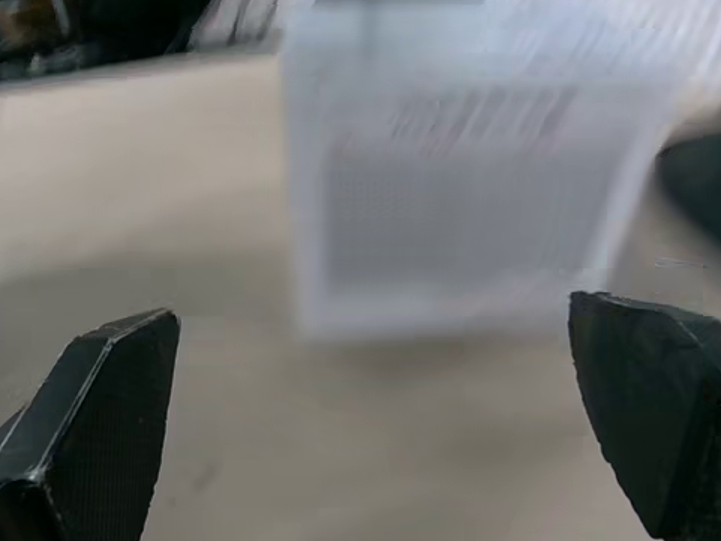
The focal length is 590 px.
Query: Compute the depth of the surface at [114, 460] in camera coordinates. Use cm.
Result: 7.1
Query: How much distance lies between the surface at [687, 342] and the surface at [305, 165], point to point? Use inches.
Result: 7.8
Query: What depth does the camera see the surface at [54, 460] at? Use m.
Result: 0.057
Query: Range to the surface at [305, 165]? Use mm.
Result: 254
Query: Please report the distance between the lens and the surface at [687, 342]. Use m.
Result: 0.074
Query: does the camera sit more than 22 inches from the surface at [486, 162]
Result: No
